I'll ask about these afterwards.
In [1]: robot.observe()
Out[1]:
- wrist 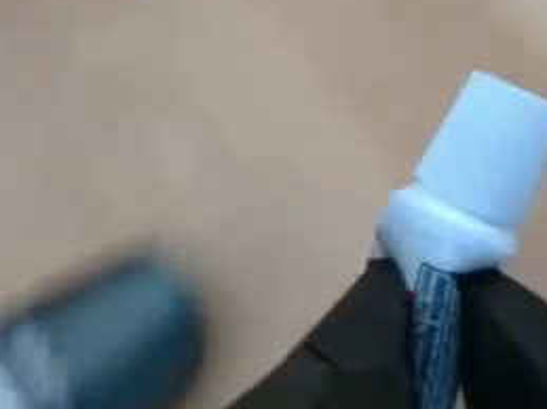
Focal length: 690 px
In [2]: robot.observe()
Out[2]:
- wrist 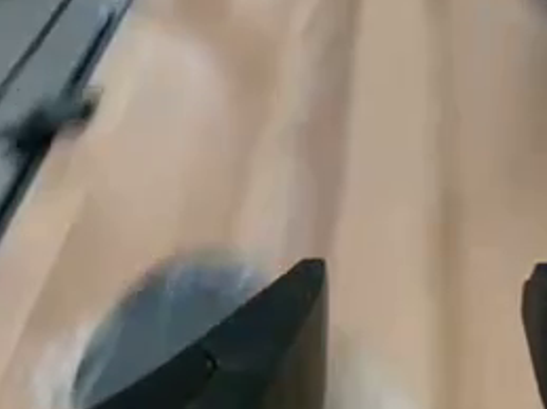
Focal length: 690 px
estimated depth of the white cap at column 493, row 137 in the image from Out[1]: 9.7 cm
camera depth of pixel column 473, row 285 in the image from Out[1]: 9.2 cm
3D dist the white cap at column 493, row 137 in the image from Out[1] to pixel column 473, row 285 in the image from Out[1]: 2.2 cm
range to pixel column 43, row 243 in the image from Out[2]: 35.4 cm
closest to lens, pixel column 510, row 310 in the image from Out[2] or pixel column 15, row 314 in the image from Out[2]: Pixel column 510, row 310 in the image from Out[2]
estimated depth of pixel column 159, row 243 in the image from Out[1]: 14.8 cm
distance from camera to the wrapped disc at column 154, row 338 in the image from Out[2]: 27.4 cm
